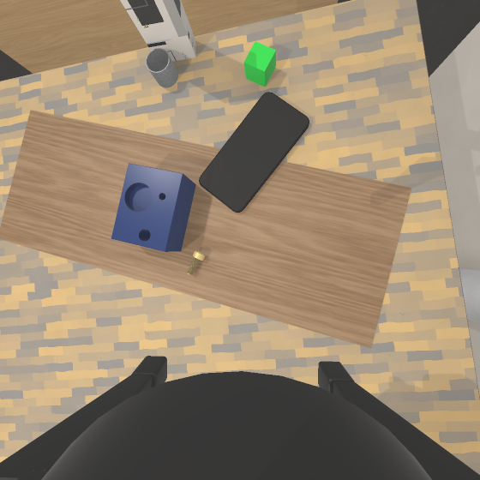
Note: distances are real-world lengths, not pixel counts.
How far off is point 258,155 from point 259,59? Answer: About 114 millimeters
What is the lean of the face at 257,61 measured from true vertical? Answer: About 90°
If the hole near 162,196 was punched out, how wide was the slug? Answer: About 9 millimeters
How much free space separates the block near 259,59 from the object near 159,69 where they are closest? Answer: About 97 millimeters
